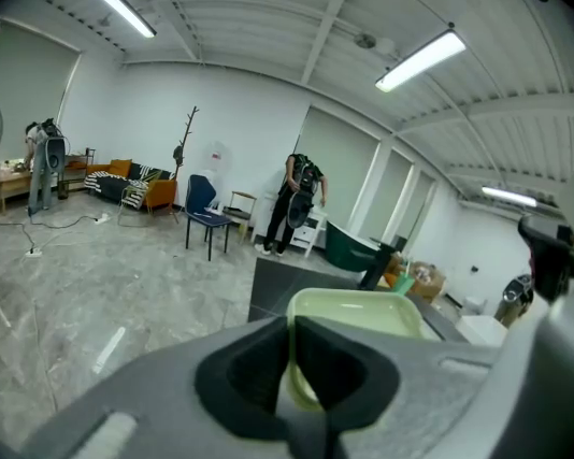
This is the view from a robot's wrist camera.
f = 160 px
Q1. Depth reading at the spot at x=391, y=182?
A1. Approximately 3.08 m.

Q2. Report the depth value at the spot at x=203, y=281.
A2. Approximately 1.30 m.

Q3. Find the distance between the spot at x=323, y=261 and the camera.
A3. Approximately 2.70 m.

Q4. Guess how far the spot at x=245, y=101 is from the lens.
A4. Approximately 2.29 m.

